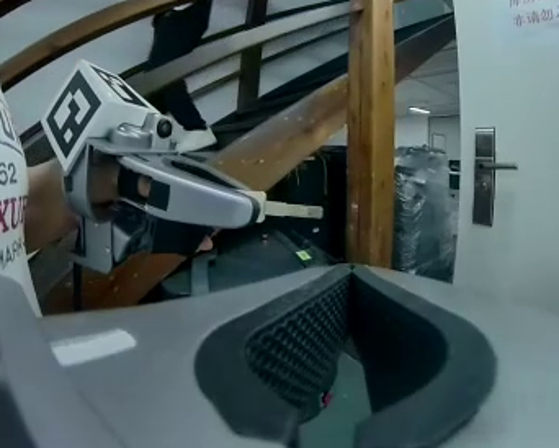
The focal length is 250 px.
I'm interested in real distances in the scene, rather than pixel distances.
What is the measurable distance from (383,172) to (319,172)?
59.3cm

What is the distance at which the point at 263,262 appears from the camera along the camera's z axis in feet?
2.985

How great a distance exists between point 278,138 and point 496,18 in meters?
0.898

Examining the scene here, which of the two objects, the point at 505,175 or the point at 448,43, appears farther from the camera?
the point at 448,43

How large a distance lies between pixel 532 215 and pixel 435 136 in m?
3.259

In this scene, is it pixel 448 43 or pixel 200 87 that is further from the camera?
pixel 200 87

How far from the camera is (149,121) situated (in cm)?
22.3

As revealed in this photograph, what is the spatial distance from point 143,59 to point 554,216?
2564 mm

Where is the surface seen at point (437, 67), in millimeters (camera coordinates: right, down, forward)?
(2126, -2120, 2467)

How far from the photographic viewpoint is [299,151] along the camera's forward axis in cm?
92.0

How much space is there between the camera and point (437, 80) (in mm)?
2660

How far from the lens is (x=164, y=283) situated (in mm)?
828

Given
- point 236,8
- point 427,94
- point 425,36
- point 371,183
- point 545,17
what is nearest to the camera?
point 545,17

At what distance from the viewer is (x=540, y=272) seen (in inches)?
20.44

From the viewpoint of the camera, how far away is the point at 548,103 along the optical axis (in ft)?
1.208

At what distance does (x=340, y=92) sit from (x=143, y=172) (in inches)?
38.62

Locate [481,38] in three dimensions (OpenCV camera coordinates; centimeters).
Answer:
(65.1, -59.8, 47.5)

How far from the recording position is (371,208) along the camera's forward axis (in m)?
0.965

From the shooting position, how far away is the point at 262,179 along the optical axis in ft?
2.886

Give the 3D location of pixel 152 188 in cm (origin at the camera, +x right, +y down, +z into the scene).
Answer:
(-9.4, -2.2, 18.6)

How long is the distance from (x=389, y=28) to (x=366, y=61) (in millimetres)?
226

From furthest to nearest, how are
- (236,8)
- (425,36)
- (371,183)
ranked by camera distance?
(236,8) → (425,36) → (371,183)

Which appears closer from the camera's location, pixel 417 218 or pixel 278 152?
pixel 278 152
